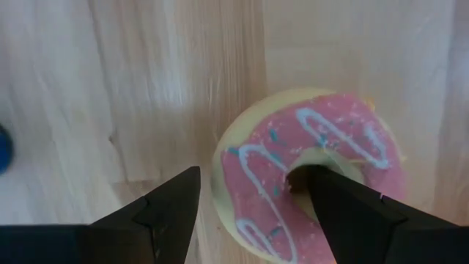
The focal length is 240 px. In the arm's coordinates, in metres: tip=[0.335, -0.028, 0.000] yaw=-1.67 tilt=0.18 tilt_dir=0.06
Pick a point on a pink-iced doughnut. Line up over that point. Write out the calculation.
Pink-iced doughnut: at (258, 170)
Where the gripper would land: (258, 175)
Error right in the picture ≈ -0.001 m
Error up in the picture ≈ 0.008 m
Picture right, in the arm's axes = (cos(yaw), sin(yaw)) = (cos(-1.67), sin(-1.67)) = (-0.099, -0.995)
Picture up, in the arm's axes = (-sin(yaw), cos(yaw)) = (0.995, -0.099)
Move = error right × picture right + error up × picture up = -0.001 × (-0.099, -0.995) + 0.008 × (0.995, -0.099) = (0.008, 0.000) m
Target = tip + move = (0.335, -0.028) + (0.008, 0.000) = (0.343, -0.028) m
Length of the move = √(0.008² + 0.000²) = 0.008 m
Lined up to begin with (within 0.02 m)? 0.008 < 0.02, so yes
